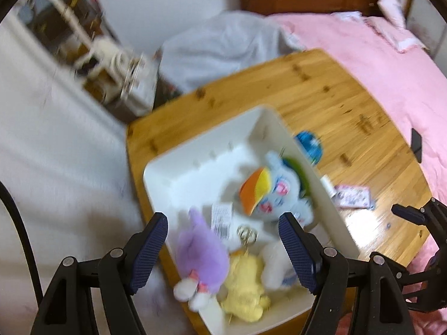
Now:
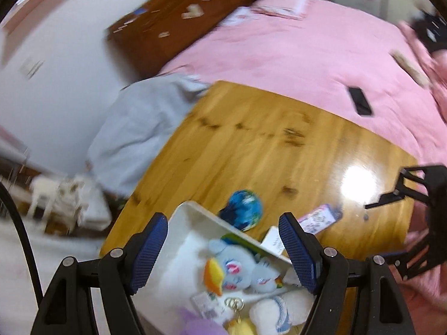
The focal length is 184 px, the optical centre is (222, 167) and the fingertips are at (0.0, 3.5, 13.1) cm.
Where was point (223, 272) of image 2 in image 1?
[271, 187]
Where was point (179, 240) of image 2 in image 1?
[229, 145]
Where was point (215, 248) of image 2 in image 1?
[272, 162]
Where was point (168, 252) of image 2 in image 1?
[212, 149]
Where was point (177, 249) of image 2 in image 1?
[223, 152]
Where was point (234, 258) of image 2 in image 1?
[287, 178]
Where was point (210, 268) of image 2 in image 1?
[259, 177]
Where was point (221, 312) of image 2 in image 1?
[230, 237]
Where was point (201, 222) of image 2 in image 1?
[264, 137]
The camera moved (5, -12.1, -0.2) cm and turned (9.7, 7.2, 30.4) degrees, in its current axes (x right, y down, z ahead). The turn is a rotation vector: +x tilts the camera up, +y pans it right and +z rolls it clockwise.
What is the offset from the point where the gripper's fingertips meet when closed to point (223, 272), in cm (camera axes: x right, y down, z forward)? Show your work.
In image 1: (271, 187)
Lens distortion: too large to triangulate
Depth by eye ≈ 25.4 cm
Right of the camera ≈ 0.1 cm
Down from the camera ≈ 16.5 cm
From the fingertips = (right, down, depth) - fingertips = (0.1, 16.5, 25.4) - (0.0, 3.5, 13.1) = (0.1, 13.0, 12.3) cm
Would the fingertips close on that exact spot? no
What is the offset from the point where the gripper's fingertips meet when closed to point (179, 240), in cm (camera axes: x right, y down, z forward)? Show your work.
In image 1: (229, 145)
Lens distortion: too large to triangulate
Depth by eye ≈ 31.8 cm
Right of the camera ≈ -8.2 cm
Down from the camera ≈ 13.8 cm
From the fingertips = (right, down, depth) - fingertips = (-8.2, 13.8, 31.8) - (0.0, 3.5, 13.1) = (-8.2, 10.3, 18.7) cm
Would the fingertips close on that exact spot? no
